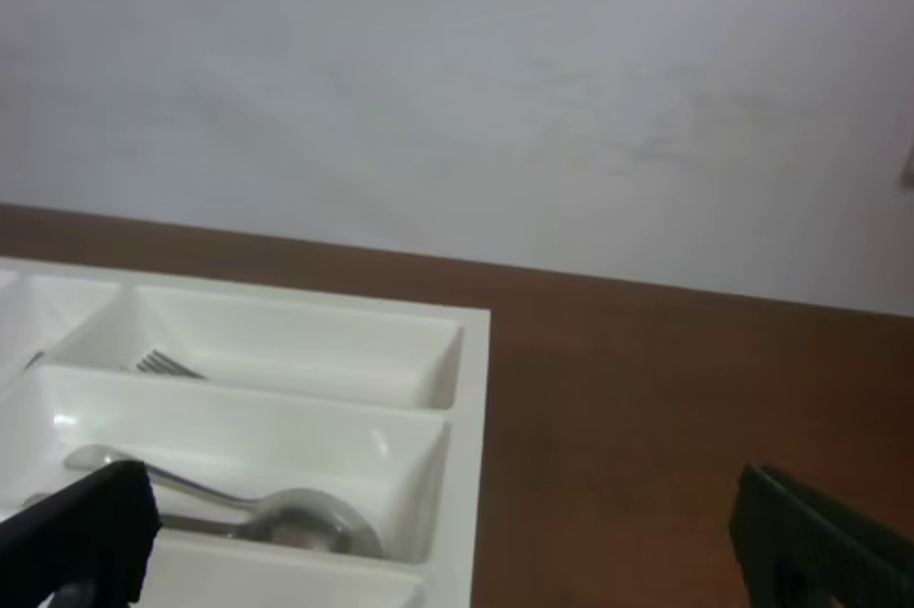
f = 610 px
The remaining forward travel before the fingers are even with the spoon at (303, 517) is 157 millimeters.
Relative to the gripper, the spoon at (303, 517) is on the left.
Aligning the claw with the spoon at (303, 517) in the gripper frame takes 70 millimeters left and 174 millimeters down.
